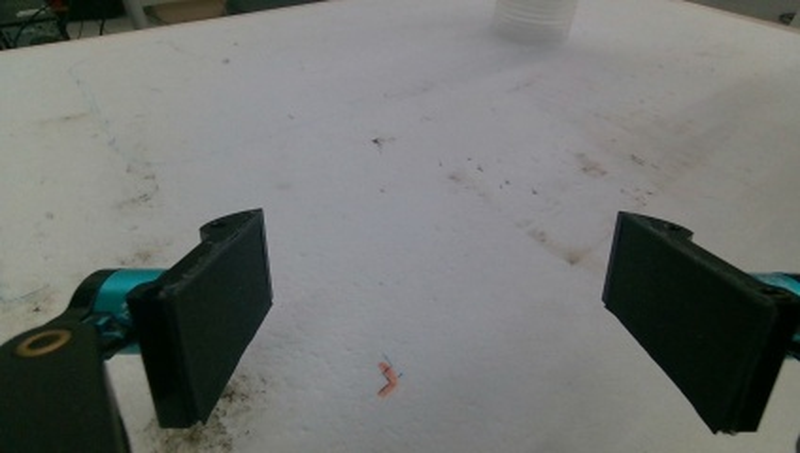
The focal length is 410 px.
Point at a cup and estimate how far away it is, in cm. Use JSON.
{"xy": [531, 21], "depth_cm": 34.8}
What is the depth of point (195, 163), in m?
0.209
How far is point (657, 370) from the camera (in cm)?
13.7
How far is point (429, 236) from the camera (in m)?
0.178
